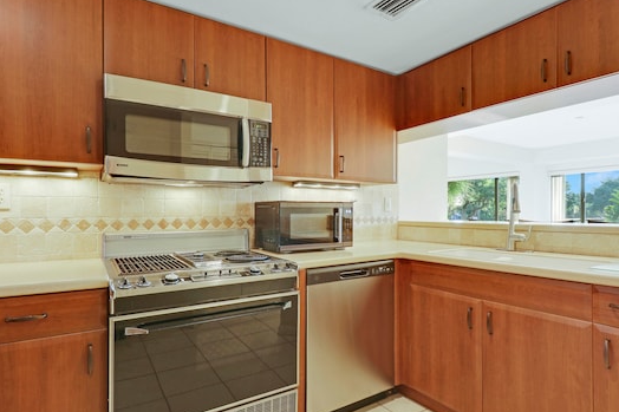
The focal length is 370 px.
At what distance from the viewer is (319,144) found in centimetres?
247

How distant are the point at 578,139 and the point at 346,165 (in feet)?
20.1

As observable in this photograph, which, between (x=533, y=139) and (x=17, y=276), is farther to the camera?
(x=533, y=139)

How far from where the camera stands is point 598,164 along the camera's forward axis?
679 cm

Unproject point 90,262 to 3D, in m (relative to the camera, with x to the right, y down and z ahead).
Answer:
(-1.09, 0.29, 1.94)

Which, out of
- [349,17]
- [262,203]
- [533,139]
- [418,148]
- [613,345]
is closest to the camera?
[613,345]

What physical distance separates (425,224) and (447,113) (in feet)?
3.00

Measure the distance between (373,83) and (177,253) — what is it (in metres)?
1.80

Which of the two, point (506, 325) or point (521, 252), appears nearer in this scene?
point (506, 325)

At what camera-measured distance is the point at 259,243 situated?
248 cm

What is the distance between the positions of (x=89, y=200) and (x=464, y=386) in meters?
2.23

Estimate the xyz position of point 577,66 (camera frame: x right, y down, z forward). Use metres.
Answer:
(1.33, -0.69, 1.77)

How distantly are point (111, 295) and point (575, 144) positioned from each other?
8047 millimetres

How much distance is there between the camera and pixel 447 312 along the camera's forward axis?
78.8 inches

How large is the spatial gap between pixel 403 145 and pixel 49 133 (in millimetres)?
2419

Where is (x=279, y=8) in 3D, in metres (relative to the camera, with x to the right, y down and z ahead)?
(-0.15, -1.04, 2.01)

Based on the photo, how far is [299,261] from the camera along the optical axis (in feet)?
6.60

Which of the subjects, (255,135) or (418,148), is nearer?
(255,135)

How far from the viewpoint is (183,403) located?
1.61m

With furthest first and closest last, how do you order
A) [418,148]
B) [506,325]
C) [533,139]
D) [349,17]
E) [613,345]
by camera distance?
[533,139]
[418,148]
[349,17]
[506,325]
[613,345]

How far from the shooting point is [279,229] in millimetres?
2269

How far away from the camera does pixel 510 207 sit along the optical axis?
224cm

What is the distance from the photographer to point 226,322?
1704 mm
